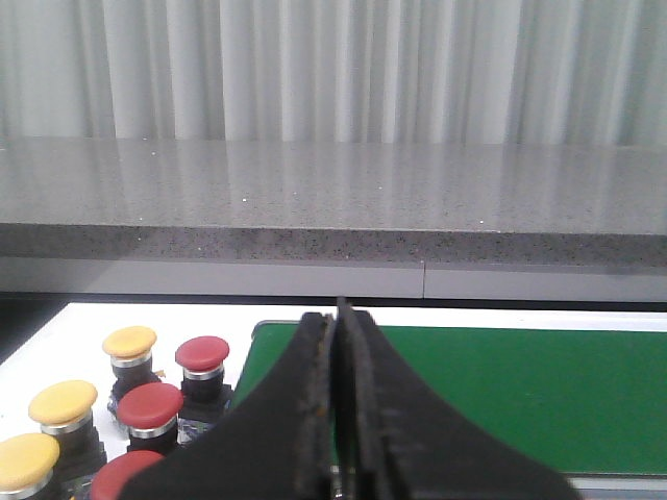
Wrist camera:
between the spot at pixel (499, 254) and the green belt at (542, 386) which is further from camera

the spot at pixel (499, 254)

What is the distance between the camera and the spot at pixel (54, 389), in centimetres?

32.6 centimetres

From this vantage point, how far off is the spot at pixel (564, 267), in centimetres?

57.3 centimetres

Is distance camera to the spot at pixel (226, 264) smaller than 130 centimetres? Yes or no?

yes

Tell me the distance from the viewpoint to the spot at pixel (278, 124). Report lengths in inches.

40.8 inches

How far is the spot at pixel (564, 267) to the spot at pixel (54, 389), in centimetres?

50.2 centimetres

